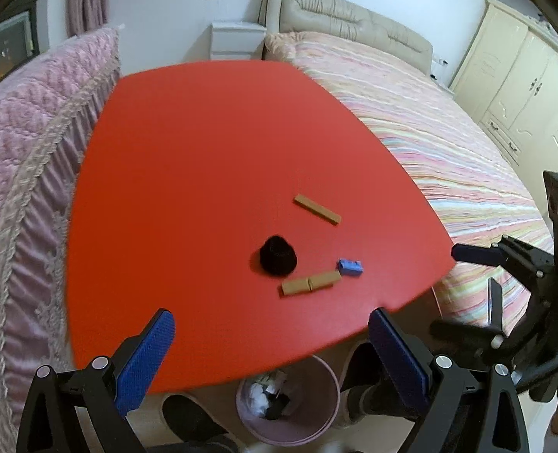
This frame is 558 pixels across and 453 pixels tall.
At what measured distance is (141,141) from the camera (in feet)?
0.994

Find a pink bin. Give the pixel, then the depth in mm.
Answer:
[288, 398], 501 mm

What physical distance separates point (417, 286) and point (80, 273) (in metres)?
0.384

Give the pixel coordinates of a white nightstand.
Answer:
(236,40)

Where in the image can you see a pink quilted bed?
[9,170]

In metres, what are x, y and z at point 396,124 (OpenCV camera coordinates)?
(0.373, -0.332, 0.646)

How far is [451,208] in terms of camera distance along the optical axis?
0.469 meters

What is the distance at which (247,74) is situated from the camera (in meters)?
0.516

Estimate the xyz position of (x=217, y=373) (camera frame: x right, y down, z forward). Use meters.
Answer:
(-0.050, 0.120, 0.163)

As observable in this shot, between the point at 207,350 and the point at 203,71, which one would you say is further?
the point at 203,71

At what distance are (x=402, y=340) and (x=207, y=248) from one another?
0.194 metres

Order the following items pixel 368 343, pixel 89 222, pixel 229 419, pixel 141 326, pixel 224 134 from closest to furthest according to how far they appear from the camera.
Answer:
pixel 141 326, pixel 89 222, pixel 224 134, pixel 229 419, pixel 368 343

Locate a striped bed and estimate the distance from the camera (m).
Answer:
[443,140], 0.734 m

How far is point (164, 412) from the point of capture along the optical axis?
40.9cm

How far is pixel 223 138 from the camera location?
33.4 centimetres

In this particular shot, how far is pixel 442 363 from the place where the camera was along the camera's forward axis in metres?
0.060

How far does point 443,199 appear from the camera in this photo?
18.85 inches

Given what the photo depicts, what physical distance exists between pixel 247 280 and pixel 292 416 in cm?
49.8

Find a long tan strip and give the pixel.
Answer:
(317, 209)

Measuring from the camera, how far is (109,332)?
0.158 metres

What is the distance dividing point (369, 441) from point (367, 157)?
79.4cm

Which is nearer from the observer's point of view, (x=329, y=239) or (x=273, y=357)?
(x=273, y=357)

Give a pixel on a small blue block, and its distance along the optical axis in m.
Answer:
(349, 268), 0.236 m
